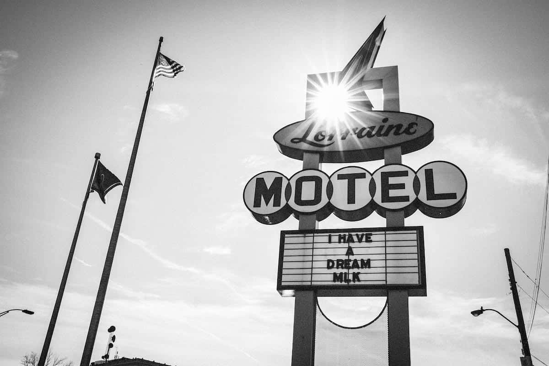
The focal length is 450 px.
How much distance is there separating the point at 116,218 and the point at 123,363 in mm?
45182

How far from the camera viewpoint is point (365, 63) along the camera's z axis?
15555mm

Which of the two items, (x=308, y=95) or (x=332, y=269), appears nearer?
(x=332, y=269)

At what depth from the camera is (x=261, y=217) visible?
13.7 meters

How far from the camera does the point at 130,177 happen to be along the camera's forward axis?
528 inches

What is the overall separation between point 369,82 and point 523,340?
9.94 m

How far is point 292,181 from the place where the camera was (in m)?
13.9

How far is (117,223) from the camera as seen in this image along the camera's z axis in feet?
41.6

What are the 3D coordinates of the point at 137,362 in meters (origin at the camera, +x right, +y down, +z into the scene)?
(-15.95, 20.92, 52.72)

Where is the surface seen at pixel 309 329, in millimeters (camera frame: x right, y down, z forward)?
(924, 3870, 11914)

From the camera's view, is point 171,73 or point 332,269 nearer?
point 332,269

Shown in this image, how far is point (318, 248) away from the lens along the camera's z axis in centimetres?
1270

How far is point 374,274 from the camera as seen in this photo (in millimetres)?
11883

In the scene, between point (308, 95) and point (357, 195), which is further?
point (308, 95)

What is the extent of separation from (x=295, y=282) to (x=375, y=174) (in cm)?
392

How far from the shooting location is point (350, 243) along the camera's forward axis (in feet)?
40.9

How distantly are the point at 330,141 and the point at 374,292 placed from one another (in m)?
5.04

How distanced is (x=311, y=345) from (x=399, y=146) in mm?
6416

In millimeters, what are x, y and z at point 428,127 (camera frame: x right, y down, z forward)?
(4655, -1667, 13648)

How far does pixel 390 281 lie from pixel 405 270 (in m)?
0.50

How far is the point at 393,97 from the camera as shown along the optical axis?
48.7 ft
